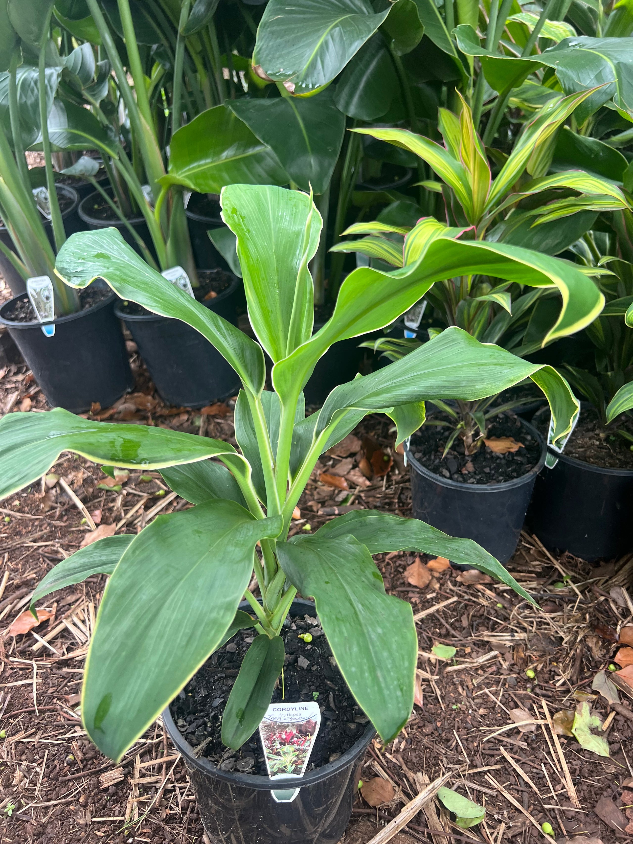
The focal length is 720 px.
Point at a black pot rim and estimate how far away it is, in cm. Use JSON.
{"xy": [258, 778], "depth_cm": 71.1}
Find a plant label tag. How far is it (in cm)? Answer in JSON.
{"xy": [289, 742], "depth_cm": 67.9}
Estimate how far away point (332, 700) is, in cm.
81.1
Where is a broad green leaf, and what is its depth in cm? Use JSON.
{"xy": [417, 277], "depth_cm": 55.1}
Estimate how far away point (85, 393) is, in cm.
164.7
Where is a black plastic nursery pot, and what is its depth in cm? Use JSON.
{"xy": [476, 504], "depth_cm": 113.7}
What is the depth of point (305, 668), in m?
0.834
